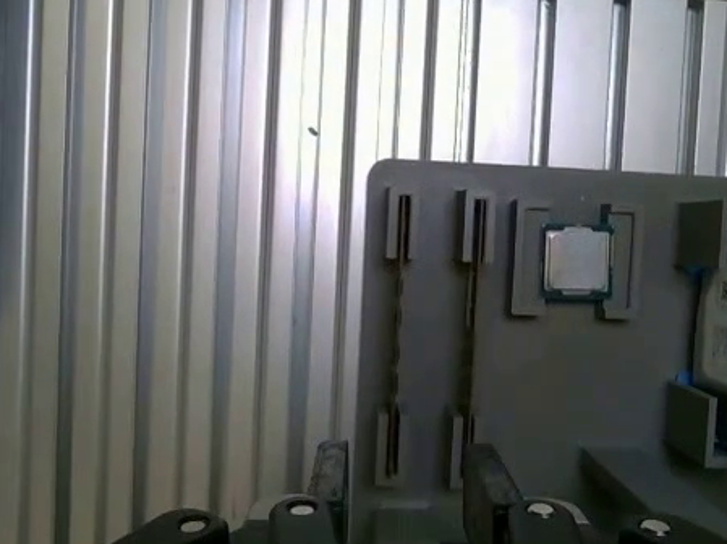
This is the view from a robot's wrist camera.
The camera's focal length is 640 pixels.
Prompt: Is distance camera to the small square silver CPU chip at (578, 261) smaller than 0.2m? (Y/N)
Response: N

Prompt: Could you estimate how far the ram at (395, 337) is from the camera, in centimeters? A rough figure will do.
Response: Approximately 32cm

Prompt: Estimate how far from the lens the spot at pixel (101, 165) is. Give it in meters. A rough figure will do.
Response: Approximately 0.32m

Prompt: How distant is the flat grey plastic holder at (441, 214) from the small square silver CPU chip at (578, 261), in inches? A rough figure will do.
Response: Approximately 3in

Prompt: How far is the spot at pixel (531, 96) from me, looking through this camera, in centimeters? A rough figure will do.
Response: Approximately 33cm

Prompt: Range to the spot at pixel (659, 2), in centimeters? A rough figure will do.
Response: Approximately 33cm

